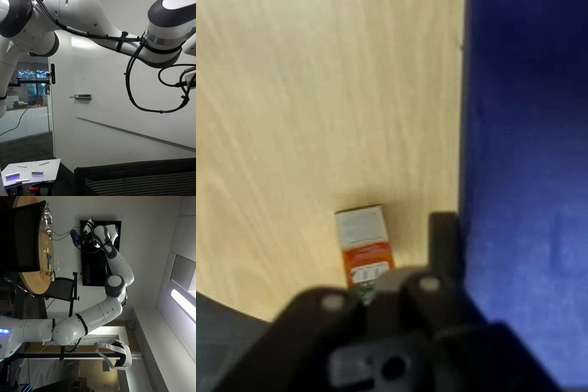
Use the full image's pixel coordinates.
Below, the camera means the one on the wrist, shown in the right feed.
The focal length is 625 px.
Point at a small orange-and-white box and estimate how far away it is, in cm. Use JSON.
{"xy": [366, 253], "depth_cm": 61.1}
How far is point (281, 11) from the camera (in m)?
0.508
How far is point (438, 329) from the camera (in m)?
0.106
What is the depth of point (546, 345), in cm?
15.1
